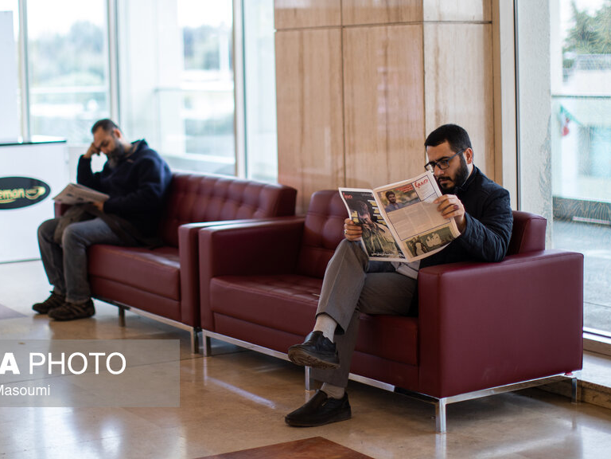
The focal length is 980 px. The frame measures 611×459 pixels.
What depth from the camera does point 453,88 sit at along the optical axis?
5.29 meters

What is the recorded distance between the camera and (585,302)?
16.8 feet

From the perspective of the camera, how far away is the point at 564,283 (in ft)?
14.0

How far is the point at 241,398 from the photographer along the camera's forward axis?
15.0 ft

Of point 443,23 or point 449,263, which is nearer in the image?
point 449,263

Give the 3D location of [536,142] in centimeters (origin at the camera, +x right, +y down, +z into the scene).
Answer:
(125, -47, 527)

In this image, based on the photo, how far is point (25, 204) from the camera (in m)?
8.52

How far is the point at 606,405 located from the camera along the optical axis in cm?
434

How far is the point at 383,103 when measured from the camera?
5489 mm

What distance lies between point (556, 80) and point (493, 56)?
423 millimetres

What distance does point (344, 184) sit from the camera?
583cm

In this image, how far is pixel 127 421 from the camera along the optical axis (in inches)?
167

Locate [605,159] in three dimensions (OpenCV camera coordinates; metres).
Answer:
(1.50, -0.35, 4.90)

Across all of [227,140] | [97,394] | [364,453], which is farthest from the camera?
[227,140]

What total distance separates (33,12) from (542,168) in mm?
7734

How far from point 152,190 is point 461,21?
7.57 feet

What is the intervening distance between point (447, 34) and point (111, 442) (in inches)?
109

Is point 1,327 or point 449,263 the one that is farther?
point 1,327

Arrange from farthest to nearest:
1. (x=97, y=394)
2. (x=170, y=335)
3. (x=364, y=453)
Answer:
(x=170, y=335)
(x=97, y=394)
(x=364, y=453)

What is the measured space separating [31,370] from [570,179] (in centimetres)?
298

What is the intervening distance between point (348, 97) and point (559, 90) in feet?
4.05

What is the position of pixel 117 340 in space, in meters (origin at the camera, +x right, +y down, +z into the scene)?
(-1.10, 0.65, 5.73)

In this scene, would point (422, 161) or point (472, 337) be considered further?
point (422, 161)
